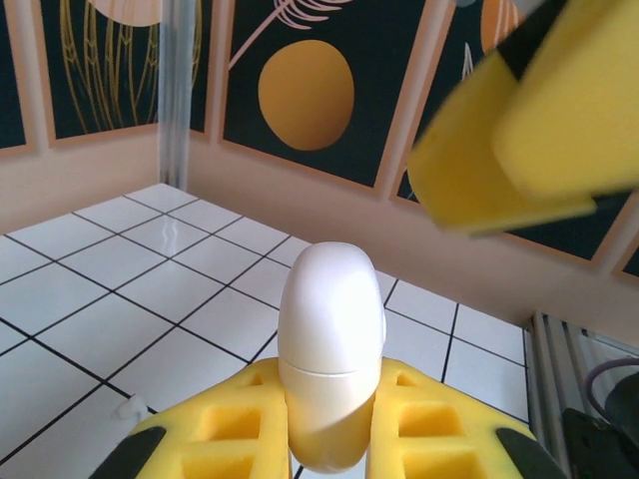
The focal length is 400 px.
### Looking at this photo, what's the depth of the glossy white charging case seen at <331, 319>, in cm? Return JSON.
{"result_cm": 6.8}

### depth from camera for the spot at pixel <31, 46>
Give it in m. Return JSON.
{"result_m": 0.502}

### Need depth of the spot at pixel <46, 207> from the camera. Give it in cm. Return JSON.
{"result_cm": 59.6}

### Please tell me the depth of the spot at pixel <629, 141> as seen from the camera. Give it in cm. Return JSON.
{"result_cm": 6.6}

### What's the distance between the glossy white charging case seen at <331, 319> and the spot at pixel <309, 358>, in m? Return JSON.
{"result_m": 0.008}

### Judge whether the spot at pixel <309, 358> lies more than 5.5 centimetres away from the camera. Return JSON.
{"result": true}

